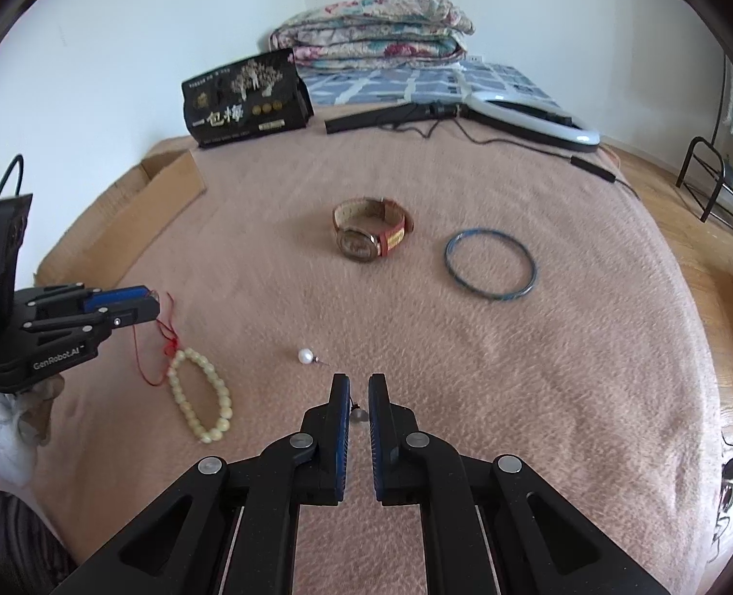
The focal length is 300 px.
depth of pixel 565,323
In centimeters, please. 16.4 cm
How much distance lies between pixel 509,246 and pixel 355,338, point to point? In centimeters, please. 13.7 cm
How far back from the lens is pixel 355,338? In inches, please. 7.0 in
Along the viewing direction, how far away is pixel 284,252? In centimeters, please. 23.2 cm
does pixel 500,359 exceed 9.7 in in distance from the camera No
